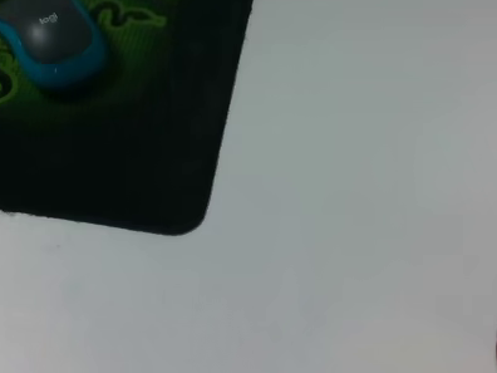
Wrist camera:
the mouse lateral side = left
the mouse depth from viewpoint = 0.464 metres
